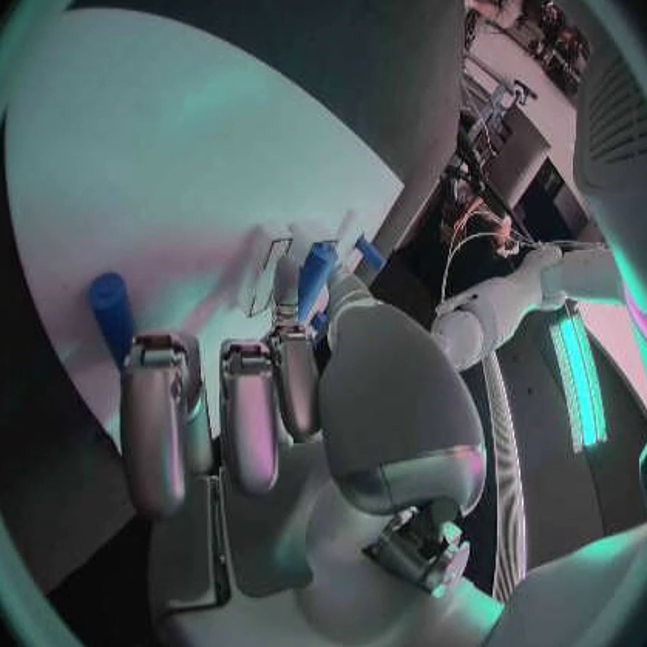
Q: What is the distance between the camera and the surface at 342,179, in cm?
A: About 14.7 cm.
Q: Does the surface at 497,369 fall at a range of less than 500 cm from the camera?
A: Yep
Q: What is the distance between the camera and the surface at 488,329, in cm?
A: The surface at 488,329 sits about 30.6 cm away.
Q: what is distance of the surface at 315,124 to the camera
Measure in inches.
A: Looks like 3.6 in.
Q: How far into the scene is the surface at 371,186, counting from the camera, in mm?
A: Its depth is about 195 mm.
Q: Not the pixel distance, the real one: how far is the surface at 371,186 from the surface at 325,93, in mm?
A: About 125 mm.
